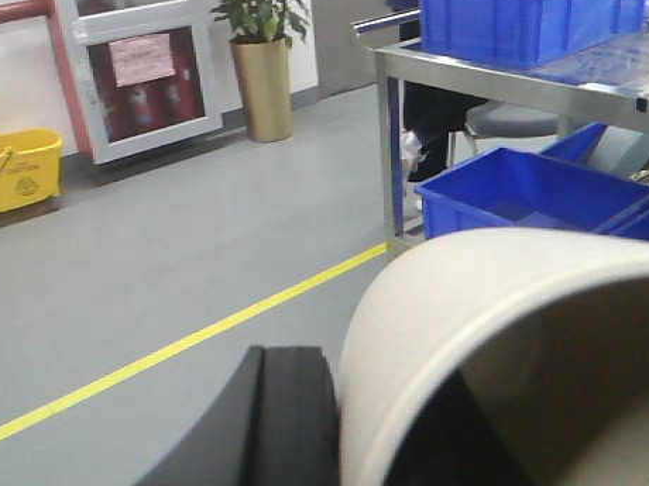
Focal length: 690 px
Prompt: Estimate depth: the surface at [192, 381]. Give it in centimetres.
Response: 199 cm

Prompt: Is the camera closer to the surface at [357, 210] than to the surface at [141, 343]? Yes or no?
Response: No

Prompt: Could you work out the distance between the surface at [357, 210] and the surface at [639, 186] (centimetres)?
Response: 142 cm

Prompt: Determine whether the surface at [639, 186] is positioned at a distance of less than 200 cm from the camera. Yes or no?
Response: Yes

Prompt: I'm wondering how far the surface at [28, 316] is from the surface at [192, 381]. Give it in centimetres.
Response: 74 cm

